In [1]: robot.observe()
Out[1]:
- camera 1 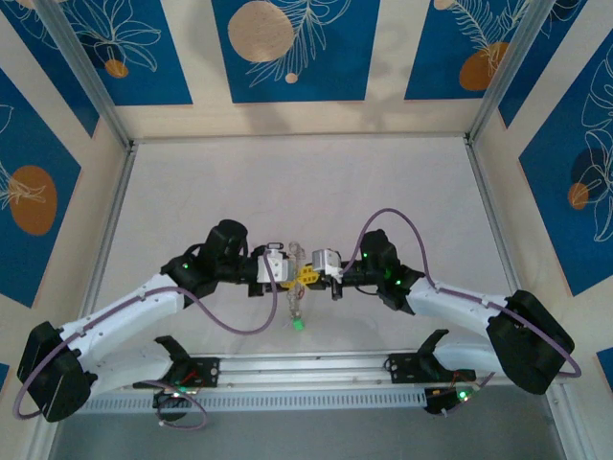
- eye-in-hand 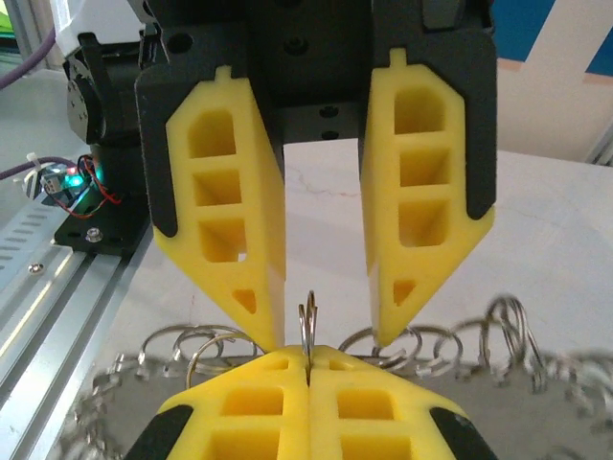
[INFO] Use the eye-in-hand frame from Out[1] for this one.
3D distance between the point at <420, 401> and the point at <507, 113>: 73.8 centimeters
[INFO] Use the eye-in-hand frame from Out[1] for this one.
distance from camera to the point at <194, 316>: 29.5 centimeters
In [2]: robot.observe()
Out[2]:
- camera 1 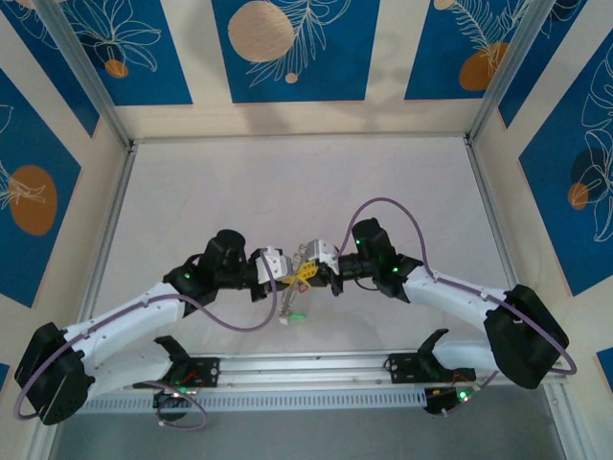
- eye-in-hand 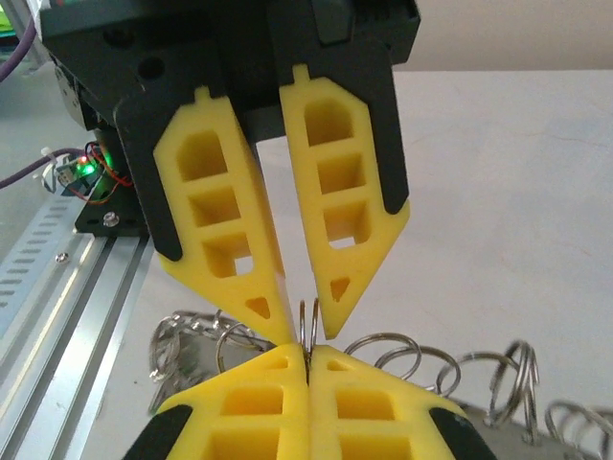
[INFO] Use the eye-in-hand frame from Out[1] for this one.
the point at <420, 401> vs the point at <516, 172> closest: the point at <420, 401>
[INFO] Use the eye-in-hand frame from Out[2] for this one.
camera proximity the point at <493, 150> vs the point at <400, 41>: the point at <400, 41>
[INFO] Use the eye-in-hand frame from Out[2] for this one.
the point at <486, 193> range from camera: 37.6 centimeters
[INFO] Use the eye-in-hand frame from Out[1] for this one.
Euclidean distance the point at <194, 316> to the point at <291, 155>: 28.8 centimeters
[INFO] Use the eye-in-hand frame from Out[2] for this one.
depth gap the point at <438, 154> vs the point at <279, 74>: 34.1 centimeters
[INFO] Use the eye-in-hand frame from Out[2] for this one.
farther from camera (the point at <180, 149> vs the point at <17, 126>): the point at <17, 126>
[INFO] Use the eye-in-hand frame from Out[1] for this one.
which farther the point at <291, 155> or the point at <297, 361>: the point at <291, 155>
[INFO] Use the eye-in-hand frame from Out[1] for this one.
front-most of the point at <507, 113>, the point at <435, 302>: the point at <435, 302>
